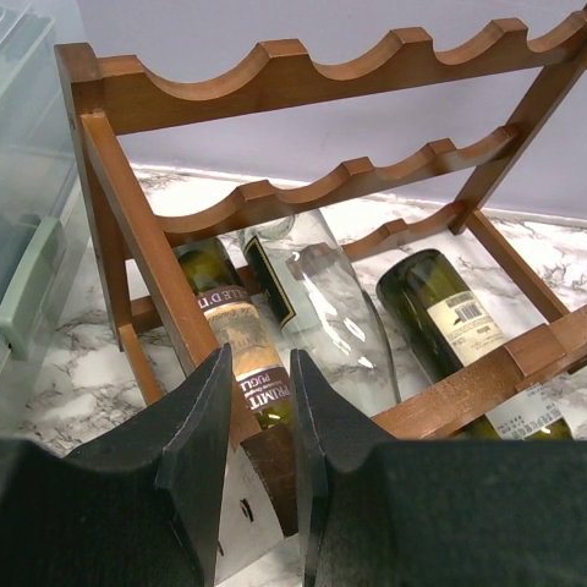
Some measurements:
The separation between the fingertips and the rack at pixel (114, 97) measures 0.16 m.
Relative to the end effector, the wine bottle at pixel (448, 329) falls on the right.
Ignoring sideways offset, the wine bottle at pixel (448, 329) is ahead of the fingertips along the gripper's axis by 0.16 m.
